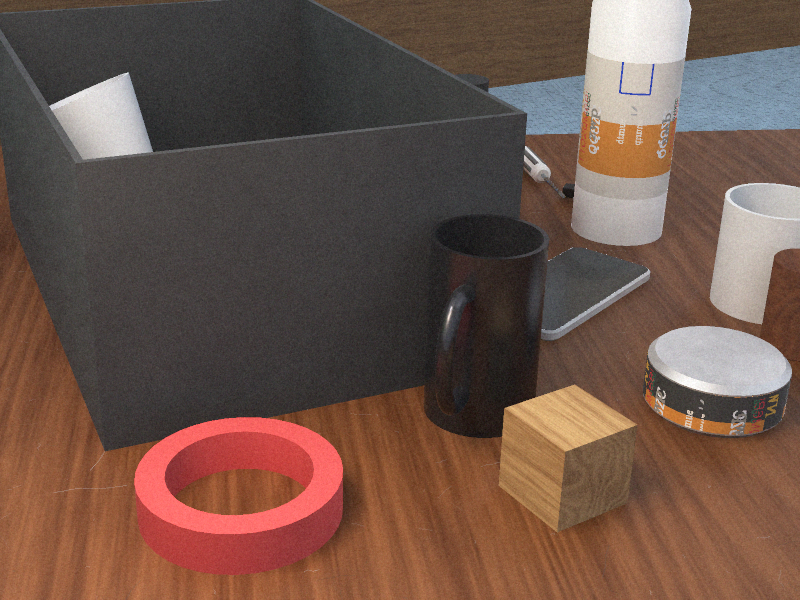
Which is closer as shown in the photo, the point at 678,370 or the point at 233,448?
the point at 233,448

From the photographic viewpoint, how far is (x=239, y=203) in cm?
62.1

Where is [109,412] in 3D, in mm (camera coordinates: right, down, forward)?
(-161, 62, 639)

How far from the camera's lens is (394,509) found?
0.605 m

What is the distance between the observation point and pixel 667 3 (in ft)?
2.828

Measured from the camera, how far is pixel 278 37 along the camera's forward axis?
38.85 inches

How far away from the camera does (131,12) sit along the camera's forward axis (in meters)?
0.927

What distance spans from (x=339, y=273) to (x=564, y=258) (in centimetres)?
28.0

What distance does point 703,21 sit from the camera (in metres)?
4.993

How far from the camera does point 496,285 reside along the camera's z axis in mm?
628

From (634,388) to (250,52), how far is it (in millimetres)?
461

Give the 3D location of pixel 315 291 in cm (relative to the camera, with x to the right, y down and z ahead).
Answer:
(-4.9, -0.5, 66.3)

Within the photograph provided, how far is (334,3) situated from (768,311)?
137.07 inches

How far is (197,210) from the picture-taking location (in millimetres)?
612

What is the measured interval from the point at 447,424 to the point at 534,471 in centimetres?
9.1

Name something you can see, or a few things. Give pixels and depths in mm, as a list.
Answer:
- cube [566, 456]: 571 mm
- mug [485, 319]: 637 mm

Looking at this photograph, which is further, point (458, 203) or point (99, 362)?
point (458, 203)
